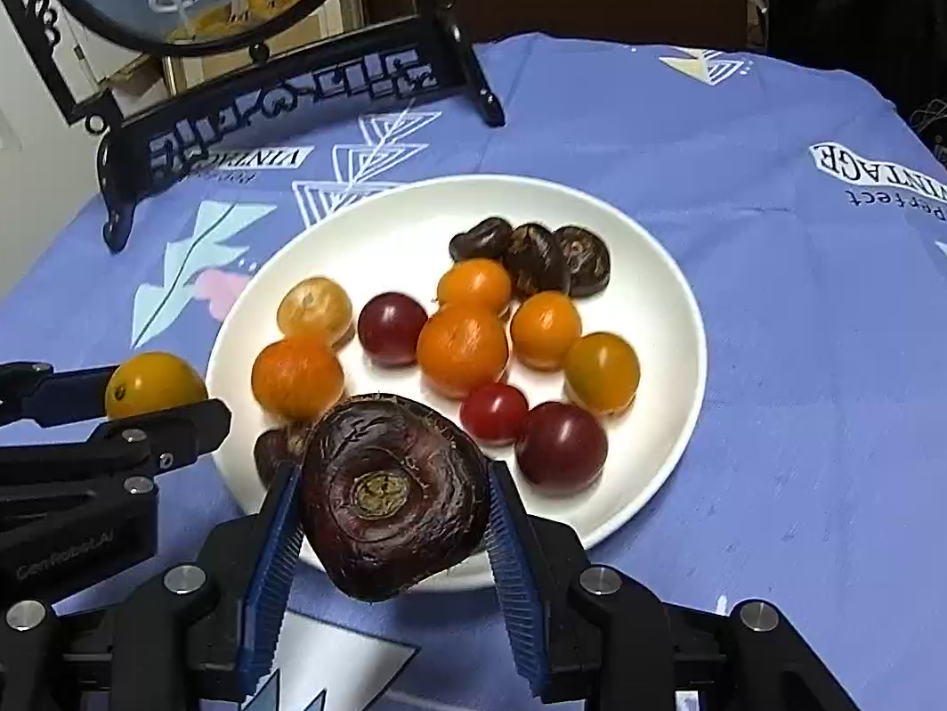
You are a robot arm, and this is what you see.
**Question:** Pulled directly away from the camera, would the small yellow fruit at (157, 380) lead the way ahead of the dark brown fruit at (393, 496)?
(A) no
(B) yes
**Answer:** B

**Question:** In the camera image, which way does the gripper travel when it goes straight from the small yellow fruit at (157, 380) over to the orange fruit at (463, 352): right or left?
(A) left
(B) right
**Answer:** B

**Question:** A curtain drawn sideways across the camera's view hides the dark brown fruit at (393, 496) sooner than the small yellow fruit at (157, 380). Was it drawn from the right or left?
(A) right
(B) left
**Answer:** A

